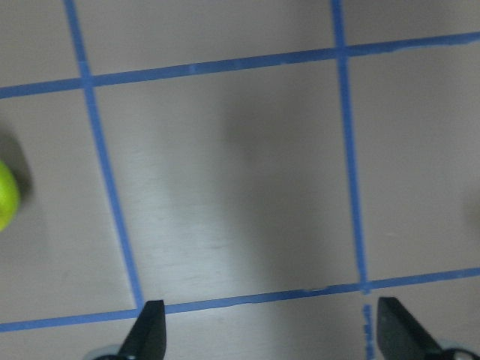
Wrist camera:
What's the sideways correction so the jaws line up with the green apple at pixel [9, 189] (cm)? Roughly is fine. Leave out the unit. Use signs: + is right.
-22
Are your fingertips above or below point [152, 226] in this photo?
below
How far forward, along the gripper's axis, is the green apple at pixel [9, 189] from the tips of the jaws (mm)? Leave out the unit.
150
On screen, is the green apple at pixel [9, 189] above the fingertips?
yes
